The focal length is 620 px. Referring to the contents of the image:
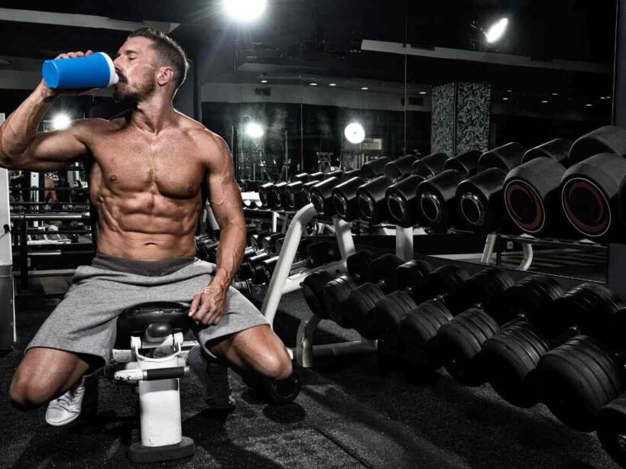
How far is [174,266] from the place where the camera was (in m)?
1.91

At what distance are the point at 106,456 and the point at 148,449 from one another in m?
0.21

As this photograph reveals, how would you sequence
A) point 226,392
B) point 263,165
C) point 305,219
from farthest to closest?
1. point 263,165
2. point 305,219
3. point 226,392

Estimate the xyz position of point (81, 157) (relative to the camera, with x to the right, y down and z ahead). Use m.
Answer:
(-0.72, -0.24, 1.91)

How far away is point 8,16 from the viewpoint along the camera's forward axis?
6.76m

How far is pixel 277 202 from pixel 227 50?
4.00 metres

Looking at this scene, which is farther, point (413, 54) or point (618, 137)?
point (413, 54)

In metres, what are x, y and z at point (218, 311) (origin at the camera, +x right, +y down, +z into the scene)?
(-0.27, 0.22, 1.75)

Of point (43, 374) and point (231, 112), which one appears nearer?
point (43, 374)

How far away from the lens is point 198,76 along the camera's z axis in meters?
7.53

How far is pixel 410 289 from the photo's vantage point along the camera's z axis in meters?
2.47

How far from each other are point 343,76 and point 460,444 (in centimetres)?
451

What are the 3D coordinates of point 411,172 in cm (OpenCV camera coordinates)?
(42, -26, 261)

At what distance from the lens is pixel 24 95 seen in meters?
10.2

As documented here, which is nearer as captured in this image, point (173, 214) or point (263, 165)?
point (173, 214)

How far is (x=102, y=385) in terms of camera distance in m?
2.70

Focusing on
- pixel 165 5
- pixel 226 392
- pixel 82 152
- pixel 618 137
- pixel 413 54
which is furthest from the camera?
pixel 165 5

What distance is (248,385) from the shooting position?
2471mm

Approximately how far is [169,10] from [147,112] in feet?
14.3

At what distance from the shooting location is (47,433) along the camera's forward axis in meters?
2.13

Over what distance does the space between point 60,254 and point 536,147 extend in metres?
4.69

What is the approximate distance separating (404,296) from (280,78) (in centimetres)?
475

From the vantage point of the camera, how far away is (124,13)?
595 centimetres
